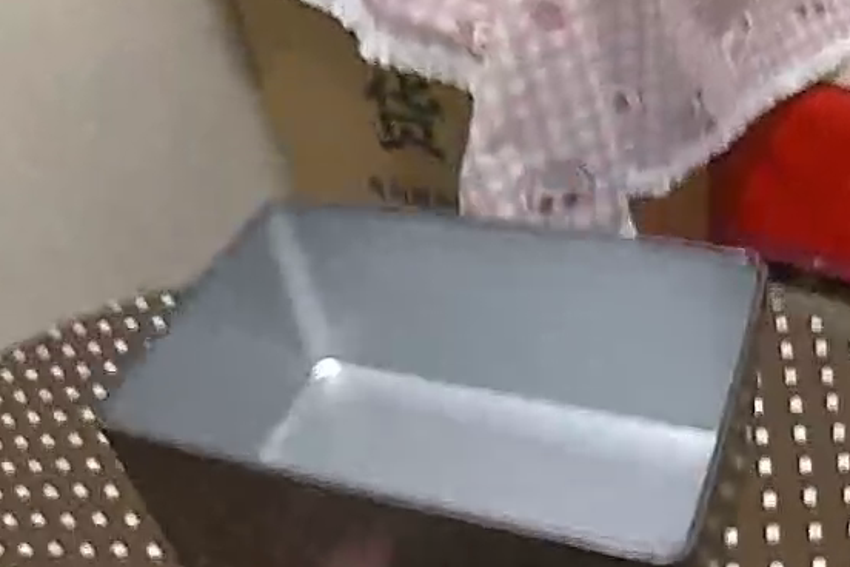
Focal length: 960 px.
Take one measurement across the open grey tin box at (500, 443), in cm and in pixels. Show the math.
Actual size ≈ 16.1 cm
Edge pixels: (128, 356), (713, 493)
Size in the image = sqrt((713 - 128)^2 + (493 - 356)^2) = 601 px
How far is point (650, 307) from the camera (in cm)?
24.1
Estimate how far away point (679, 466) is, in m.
0.26
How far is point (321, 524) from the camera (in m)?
0.21
